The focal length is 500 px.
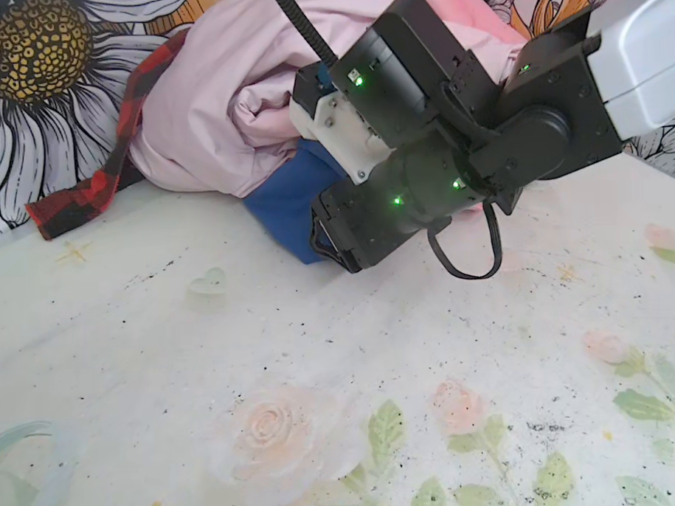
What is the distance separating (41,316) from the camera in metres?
0.485

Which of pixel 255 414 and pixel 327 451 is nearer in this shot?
pixel 327 451

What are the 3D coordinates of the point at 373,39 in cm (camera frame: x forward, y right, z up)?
(28.9, 2.3, 11.0)

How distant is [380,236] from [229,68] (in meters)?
0.192

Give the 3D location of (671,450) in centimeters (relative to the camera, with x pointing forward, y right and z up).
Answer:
(35.4, 27.5, -15.2)

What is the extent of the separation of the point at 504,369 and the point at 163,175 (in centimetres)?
38.1

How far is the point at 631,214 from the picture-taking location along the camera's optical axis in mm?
551

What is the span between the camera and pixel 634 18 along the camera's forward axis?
0.219 meters

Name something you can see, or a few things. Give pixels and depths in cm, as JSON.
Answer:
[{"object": "blue cloth", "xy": [279, 209], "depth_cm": 52.3}]

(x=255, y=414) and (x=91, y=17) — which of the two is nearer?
(x=255, y=414)

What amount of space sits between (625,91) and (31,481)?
447 mm

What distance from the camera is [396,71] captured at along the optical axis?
0.955 ft

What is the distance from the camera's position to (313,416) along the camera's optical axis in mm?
401

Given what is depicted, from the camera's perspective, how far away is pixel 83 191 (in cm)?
57.6

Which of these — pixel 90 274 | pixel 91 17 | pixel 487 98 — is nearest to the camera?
pixel 487 98

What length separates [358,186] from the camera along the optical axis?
383mm

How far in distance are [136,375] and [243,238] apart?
0.534 feet

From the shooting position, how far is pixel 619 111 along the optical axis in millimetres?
238
